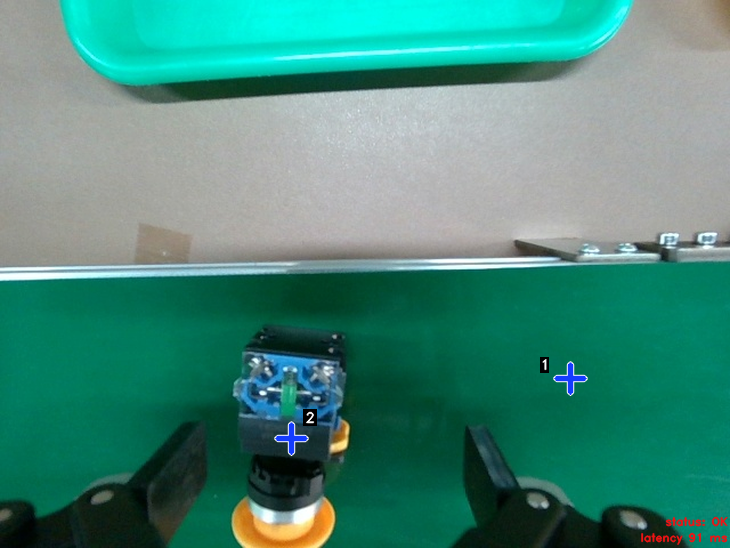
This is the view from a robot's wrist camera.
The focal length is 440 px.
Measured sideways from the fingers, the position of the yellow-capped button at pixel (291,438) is 0.6 in left.
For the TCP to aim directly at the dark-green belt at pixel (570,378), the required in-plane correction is 3.6 in right and 0.7 in up.
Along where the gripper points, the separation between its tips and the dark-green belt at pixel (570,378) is 0.5 in.
